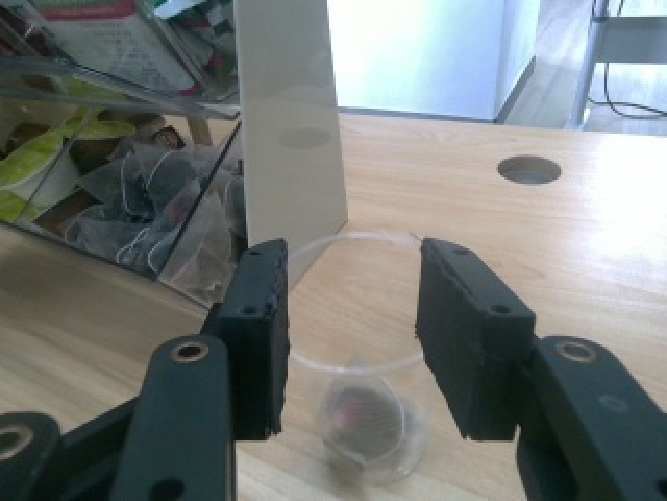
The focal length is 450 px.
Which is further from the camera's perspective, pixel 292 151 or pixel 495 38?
pixel 495 38

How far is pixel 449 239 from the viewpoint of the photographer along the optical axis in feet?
1.07

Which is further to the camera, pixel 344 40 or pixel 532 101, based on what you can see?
pixel 532 101

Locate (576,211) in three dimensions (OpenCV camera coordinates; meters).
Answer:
(0.176, -0.028, 0.335)

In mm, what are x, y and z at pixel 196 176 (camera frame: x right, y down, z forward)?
(-84, -45, 274)

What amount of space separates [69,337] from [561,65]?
2538 mm

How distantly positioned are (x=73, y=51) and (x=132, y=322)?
0.16 m

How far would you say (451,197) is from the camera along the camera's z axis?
368 mm

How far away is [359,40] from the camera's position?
179.5 centimetres

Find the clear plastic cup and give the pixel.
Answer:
[355,362]

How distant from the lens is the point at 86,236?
271mm

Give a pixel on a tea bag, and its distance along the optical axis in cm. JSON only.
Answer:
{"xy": [355, 410], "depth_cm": 15.4}

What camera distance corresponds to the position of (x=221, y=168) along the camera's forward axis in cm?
22.0

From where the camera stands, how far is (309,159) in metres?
0.28

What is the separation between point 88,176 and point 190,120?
0.08m

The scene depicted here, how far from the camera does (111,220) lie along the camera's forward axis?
0.949ft

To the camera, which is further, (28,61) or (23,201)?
(23,201)

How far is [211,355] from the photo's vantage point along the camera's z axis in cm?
7.0

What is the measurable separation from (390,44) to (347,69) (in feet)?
0.70
